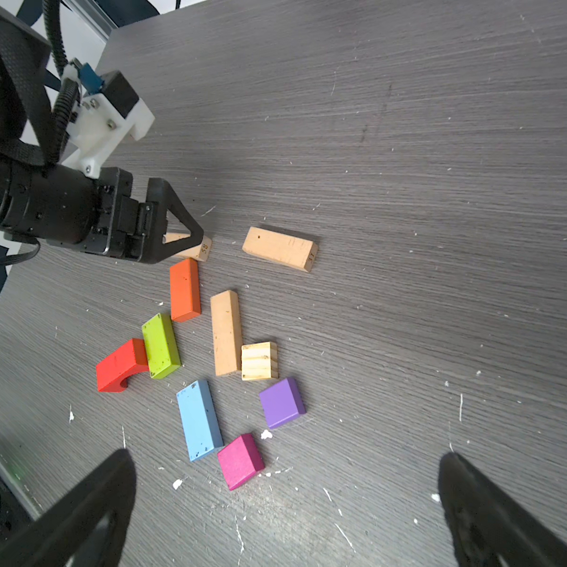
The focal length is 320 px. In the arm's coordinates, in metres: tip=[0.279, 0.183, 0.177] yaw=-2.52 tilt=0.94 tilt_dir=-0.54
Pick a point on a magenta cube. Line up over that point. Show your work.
Magenta cube: at (238, 457)
Spot straight below the gripper: (393, 434)
Offset right in the picture: about -0.123 m
Offset up in the picture: about -0.018 m
Picture right, in the arm's axes = (cos(yaw), sin(yaw)) = (cos(-2.52), sin(-2.52)) = (-0.813, -0.582)
Picture up, in the arm's axes = (-sin(yaw), cos(yaw)) = (0.582, -0.813)
Move = offset right * picture right + offset up * picture up = -0.123 * (-0.813, -0.582) + (-0.018) * (0.582, -0.813) = (0.090, 0.086) m
Target = tip + move = (0.279, 0.183) + (0.090, 0.086) = (0.369, 0.269) m
Length of the move = sqrt(0.090^2 + 0.086^2) = 0.124 m
Lined up to begin with (within 0.02 m)? 0.124 >= 0.02, so no
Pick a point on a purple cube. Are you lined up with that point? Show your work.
Purple cube: at (282, 404)
Spot straight below the gripper: (393, 434)
Offset right in the picture: about -0.081 m
Offset up in the picture: about 0.020 m
Picture right, in the arm's axes = (cos(yaw), sin(yaw)) = (cos(-2.52), sin(-2.52)) = (-0.813, -0.582)
Picture up, in the arm's axes = (-sin(yaw), cos(yaw)) = (0.582, -0.813)
Move = offset right * picture right + offset up * picture up = -0.081 * (-0.813, -0.582) + 0.020 * (0.582, -0.813) = (0.077, 0.031) m
Target = tip + move = (0.279, 0.183) + (0.077, 0.031) = (0.356, 0.214) m
Length of the move = sqrt(0.077^2 + 0.031^2) = 0.083 m
Lined up (within 0.02 m)? 0.083 >= 0.02, so no
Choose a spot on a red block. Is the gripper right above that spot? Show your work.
Red block: at (124, 363)
Spot straight below the gripper: (393, 434)
Offset right in the picture: about -0.258 m
Offset up in the picture: about 0.062 m
Picture right, in the arm's axes = (cos(yaw), sin(yaw)) = (cos(-2.52), sin(-2.52)) = (-0.813, -0.582)
Picture up, in the arm's axes = (-sin(yaw), cos(yaw)) = (0.582, -0.813)
Move = offset right * picture right + offset up * picture up = -0.258 * (-0.813, -0.582) + 0.062 * (0.582, -0.813) = (0.246, 0.100) m
Target = tip + move = (0.279, 0.183) + (0.246, 0.100) = (0.525, 0.283) m
Length of the move = sqrt(0.246^2 + 0.100^2) = 0.266 m
Lined up (within 0.02 m)? 0.266 >= 0.02, so no
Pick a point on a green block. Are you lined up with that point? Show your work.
Green block: at (162, 355)
Spot straight below the gripper: (393, 434)
Offset right in the picture: about -0.221 m
Offset up in the picture: about 0.068 m
Picture right, in the arm's axes = (cos(yaw), sin(yaw)) = (cos(-2.52), sin(-2.52)) = (-0.813, -0.582)
Picture up, in the arm's axes = (-sin(yaw), cos(yaw)) = (0.582, -0.813)
Move = offset right * picture right + offset up * picture up = -0.221 * (-0.813, -0.582) + 0.068 * (0.582, -0.813) = (0.219, 0.073) m
Target = tip + move = (0.279, 0.183) + (0.219, 0.073) = (0.498, 0.256) m
Length of the move = sqrt(0.219^2 + 0.073^2) = 0.231 m
Lined up (within 0.02 m)? 0.231 >= 0.02, so no
